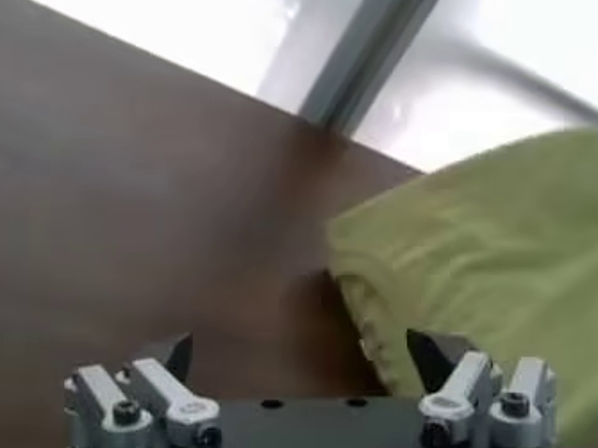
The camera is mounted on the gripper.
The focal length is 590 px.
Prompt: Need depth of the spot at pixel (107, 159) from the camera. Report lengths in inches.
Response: 17.8 inches

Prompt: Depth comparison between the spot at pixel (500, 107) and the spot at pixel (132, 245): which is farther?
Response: the spot at pixel (500, 107)

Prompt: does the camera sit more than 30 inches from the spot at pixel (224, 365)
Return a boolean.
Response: false

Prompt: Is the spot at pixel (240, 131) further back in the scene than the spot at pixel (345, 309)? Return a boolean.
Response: true

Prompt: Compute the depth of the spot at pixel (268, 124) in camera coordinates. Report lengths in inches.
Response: 25.4 inches

